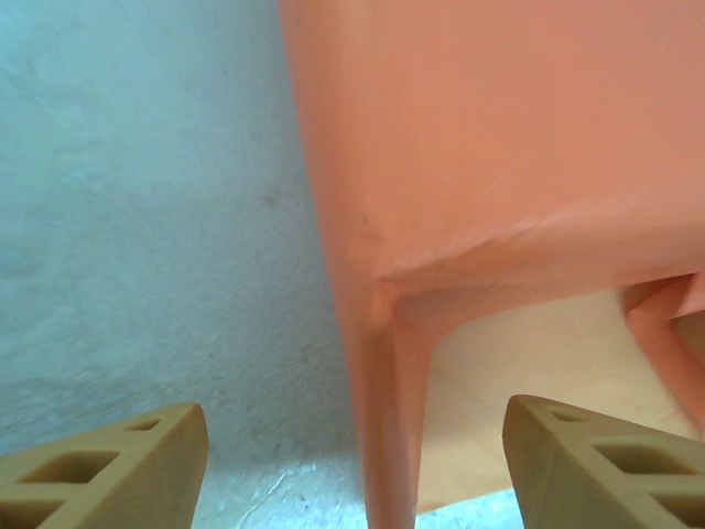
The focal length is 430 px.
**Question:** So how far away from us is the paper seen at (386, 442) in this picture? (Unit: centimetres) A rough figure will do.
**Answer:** 12 centimetres

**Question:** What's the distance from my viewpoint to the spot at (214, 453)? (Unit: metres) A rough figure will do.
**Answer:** 0.12 metres

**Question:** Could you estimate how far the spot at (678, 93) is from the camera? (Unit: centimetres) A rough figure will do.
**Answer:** 15 centimetres

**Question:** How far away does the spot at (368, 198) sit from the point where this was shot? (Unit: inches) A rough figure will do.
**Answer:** 5 inches

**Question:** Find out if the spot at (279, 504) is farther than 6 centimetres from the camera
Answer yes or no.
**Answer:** Yes

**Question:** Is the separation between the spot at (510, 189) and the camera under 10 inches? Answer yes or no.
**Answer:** Yes

